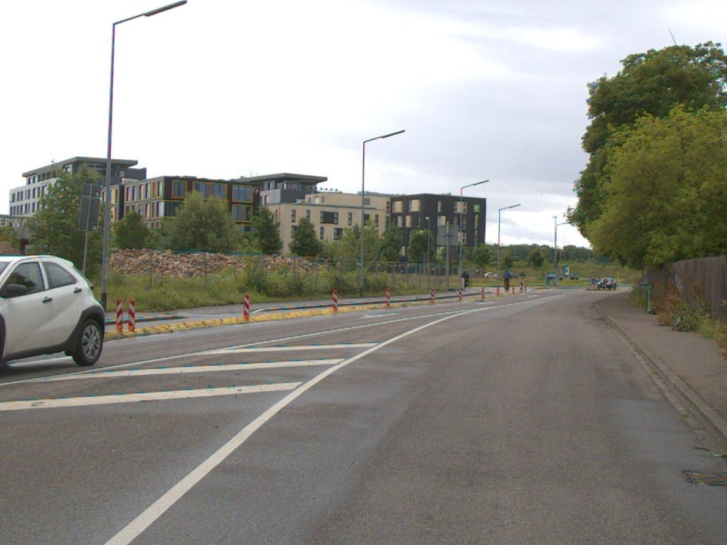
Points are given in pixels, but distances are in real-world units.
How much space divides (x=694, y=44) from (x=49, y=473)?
6024 cm

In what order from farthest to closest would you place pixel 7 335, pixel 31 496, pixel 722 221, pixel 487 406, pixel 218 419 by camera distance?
pixel 722 221, pixel 7 335, pixel 487 406, pixel 218 419, pixel 31 496

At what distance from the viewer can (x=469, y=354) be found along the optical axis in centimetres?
1814

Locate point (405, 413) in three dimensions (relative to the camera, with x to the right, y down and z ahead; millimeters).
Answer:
(449, 1425, 10499)

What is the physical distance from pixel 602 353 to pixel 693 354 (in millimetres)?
1801

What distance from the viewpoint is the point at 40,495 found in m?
6.23

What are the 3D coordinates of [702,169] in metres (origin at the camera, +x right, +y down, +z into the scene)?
(14.10, -4.06, 40.69)

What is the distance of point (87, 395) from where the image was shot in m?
10.8

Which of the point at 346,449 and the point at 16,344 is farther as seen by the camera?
the point at 16,344

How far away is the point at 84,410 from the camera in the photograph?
32.3ft

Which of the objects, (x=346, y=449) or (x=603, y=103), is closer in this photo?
(x=346, y=449)

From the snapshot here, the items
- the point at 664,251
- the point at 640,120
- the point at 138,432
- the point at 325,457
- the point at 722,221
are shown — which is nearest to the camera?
the point at 325,457

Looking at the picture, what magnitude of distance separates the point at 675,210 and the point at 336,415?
1272 inches

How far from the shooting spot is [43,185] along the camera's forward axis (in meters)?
41.4

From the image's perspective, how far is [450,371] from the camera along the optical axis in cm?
1517

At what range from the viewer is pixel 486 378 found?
14.3m

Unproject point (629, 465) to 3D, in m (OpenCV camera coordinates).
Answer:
(2.22, 1.54, 8.24)

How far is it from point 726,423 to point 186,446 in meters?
5.43

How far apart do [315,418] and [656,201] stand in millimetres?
32950

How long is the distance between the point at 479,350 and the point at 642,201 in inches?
1032

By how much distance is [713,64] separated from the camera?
6023 centimetres

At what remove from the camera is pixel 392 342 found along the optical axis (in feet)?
66.6

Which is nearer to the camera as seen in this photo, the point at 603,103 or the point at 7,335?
the point at 7,335
